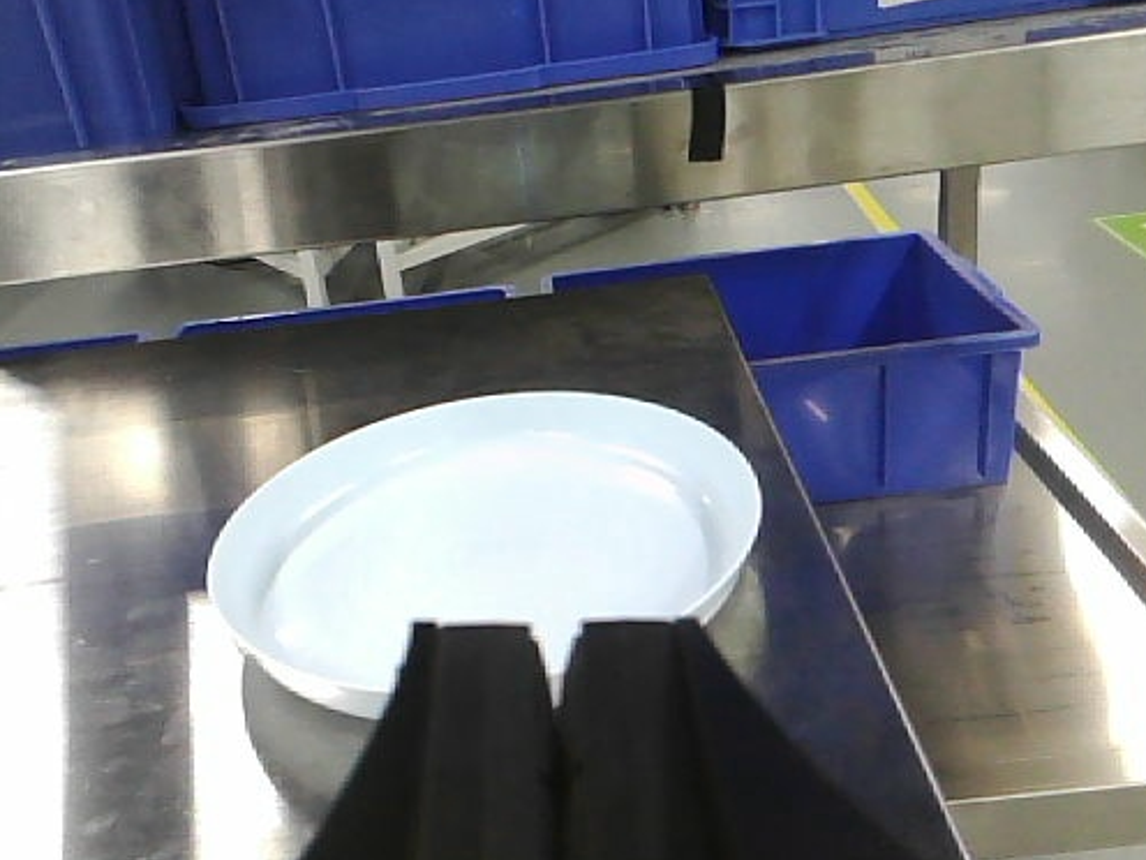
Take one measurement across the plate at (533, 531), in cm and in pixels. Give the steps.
Actual size: about 18.0 cm
Opposite edges: (213, 601), (755, 484)
Size in pixels = sqrt((755 - 213)^2 + (601 - 484)^2) = 554 px
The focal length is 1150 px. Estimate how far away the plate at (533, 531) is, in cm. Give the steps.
Distance from the camera = focal length * actual size / size in pixels = 1150 * 18.0 / 554 = 37.4 cm
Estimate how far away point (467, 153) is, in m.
0.568
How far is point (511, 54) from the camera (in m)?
0.719
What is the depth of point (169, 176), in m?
0.580
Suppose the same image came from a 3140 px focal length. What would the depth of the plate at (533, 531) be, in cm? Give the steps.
Distance from the camera = focal length * actual size / size in pixels = 3140 * 18.0 / 554 = 102.0 cm
